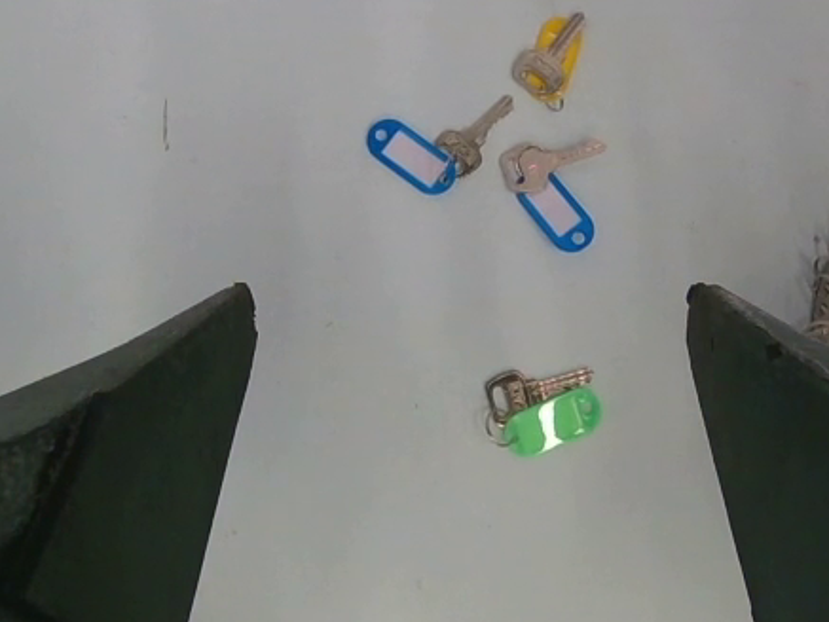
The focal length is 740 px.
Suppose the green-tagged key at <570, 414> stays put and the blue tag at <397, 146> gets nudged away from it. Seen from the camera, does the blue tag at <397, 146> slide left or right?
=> left
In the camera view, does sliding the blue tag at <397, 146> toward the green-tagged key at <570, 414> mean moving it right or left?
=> right
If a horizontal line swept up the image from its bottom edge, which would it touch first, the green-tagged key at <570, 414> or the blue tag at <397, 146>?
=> the green-tagged key
